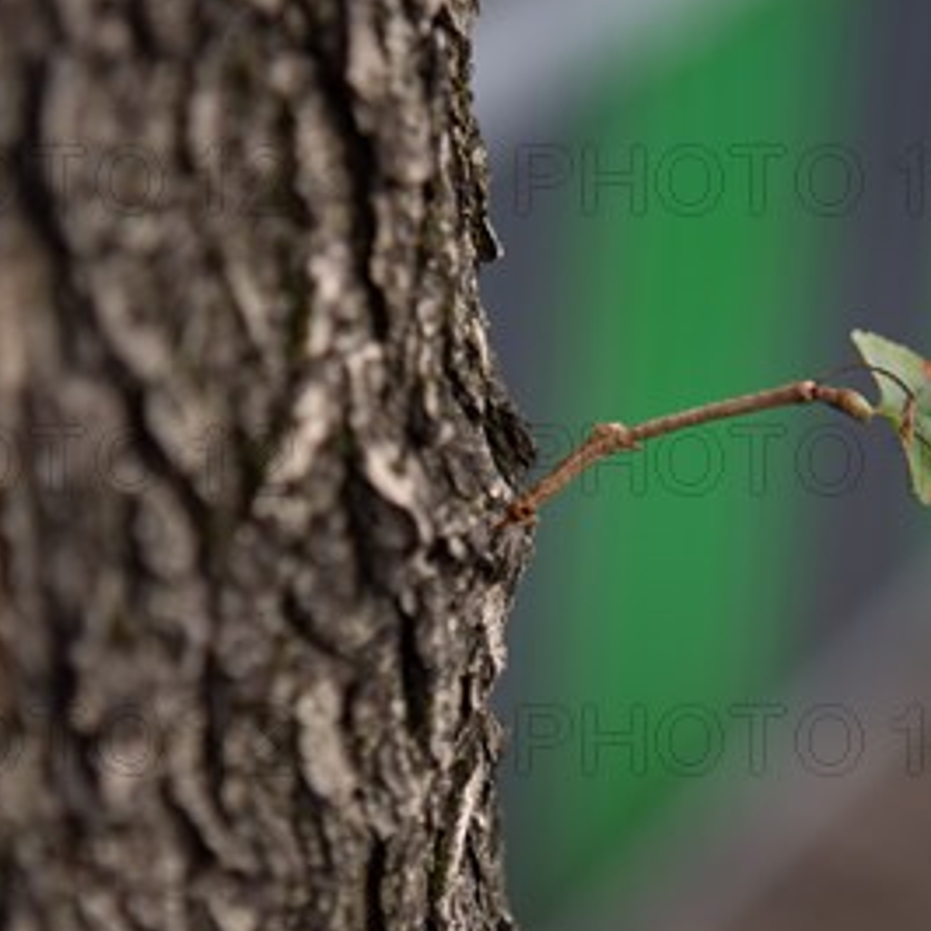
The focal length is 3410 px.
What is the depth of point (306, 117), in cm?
48.4
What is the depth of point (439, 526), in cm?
50.8
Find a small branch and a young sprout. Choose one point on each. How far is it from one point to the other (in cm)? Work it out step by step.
Small branch: pixel (680, 421), depth ~ 54.9 cm
Young sprout: pixel (904, 400), depth ~ 56.9 cm
Gap across the image ~ 3.9 cm
Depth gap = 56.9 - 54.9 = 2.0 cm
Total distance = sqrt(gap across the image**2 + depth gap**2) = sqrt(3.9**2 + 2.0**2) = 4.4 cm
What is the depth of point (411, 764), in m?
0.519
